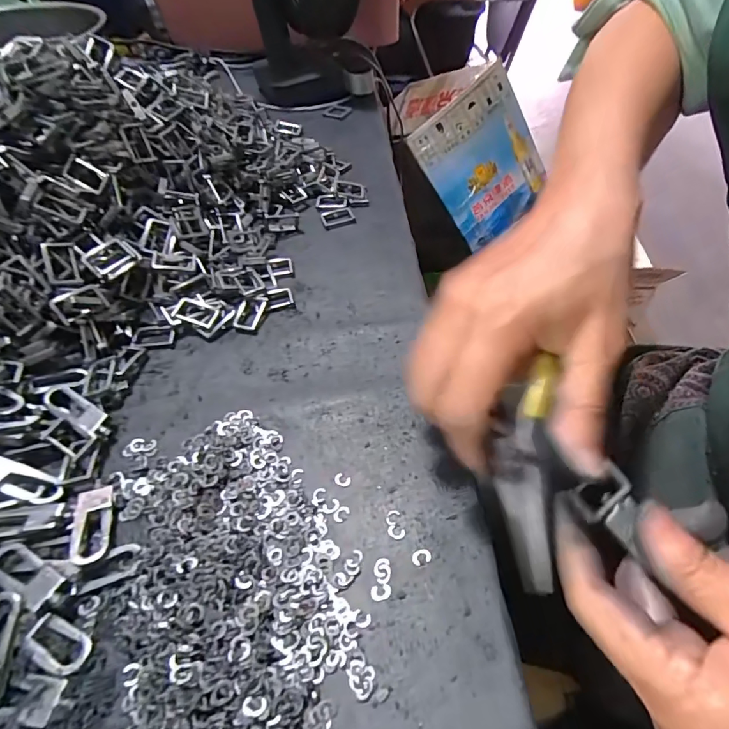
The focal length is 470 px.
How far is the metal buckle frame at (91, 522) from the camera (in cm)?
21.6
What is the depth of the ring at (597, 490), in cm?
19.9
